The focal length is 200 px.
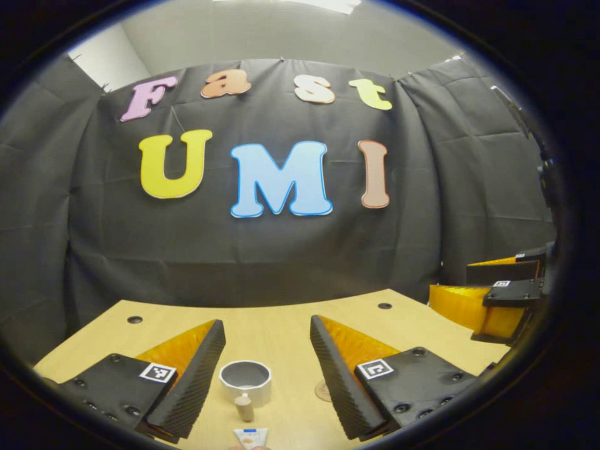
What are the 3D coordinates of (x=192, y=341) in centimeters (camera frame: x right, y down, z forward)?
(-6.0, 7.8, 8.5)

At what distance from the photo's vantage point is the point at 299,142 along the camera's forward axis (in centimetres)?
66.9

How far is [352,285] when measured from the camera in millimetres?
737

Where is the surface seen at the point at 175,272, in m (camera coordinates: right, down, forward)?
(-0.433, 0.193, 0.589)

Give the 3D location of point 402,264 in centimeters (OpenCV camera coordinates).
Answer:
(43.4, 17.6, 74.6)

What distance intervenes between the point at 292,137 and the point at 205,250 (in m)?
0.548

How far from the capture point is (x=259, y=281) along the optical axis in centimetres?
65.6

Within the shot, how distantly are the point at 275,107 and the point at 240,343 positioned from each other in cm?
91.1

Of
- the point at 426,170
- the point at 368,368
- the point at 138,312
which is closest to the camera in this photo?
the point at 368,368

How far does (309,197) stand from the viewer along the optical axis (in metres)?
0.680

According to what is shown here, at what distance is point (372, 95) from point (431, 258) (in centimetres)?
88.0

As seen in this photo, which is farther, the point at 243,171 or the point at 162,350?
the point at 243,171

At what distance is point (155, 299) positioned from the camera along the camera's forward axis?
0.567 metres

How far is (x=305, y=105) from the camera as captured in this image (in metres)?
0.674

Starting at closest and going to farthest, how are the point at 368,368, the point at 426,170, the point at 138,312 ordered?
the point at 368,368
the point at 138,312
the point at 426,170

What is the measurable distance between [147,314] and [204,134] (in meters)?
0.771

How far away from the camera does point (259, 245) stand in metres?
0.656

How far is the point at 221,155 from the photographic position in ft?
2.023

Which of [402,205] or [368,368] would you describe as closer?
[368,368]

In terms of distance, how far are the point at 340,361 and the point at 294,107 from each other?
2.762ft

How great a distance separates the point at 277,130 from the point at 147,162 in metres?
0.505

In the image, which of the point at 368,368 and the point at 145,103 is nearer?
the point at 368,368

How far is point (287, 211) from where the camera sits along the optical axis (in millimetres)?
674
